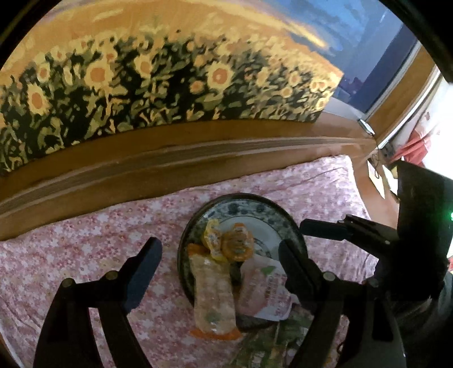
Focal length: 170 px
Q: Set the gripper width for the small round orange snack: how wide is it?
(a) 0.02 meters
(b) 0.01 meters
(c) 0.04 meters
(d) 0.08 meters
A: c
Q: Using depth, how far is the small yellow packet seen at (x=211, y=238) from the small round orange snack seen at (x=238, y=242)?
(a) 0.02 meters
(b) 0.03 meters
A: b
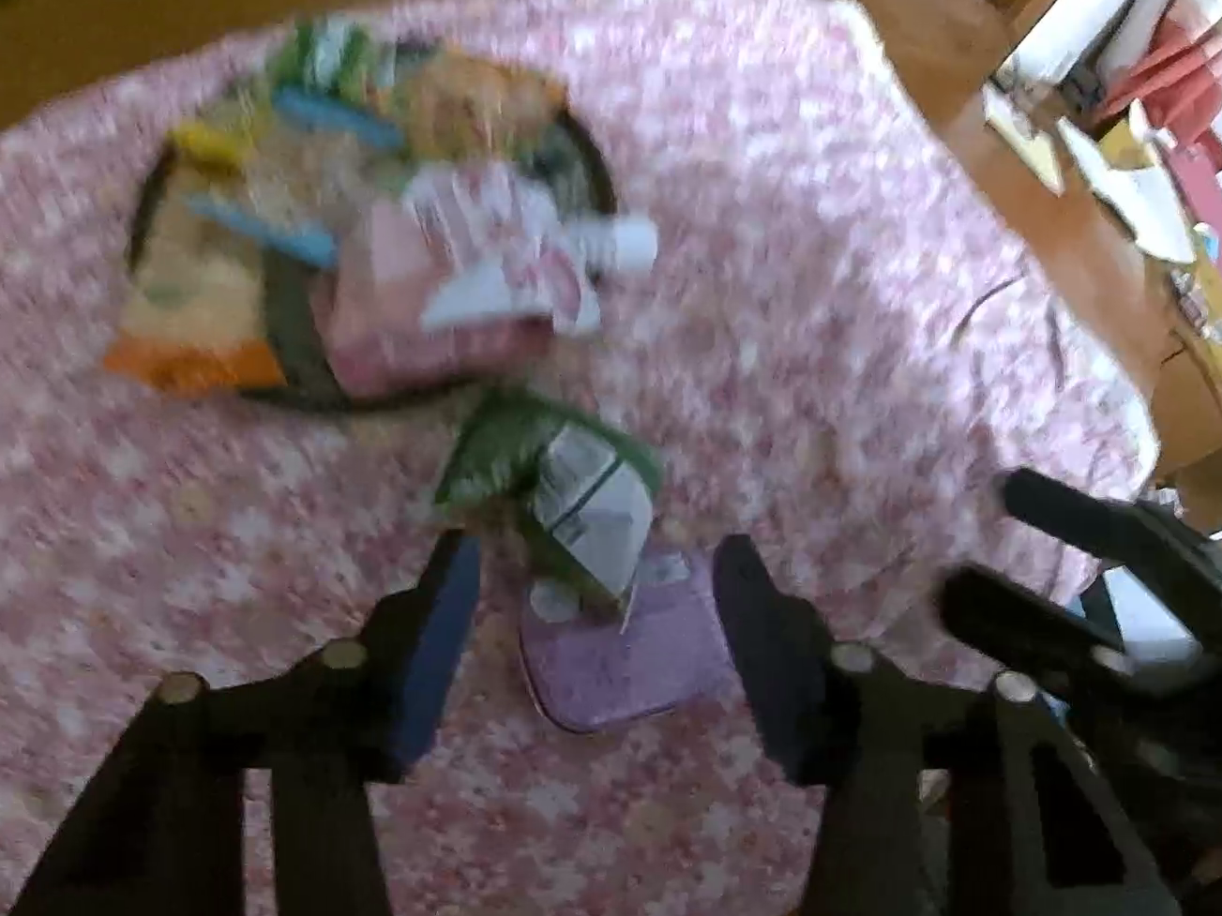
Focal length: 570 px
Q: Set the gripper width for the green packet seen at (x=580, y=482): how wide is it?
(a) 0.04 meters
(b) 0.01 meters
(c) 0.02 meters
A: a
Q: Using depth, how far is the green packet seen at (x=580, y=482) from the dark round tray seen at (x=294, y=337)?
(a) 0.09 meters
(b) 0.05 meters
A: a
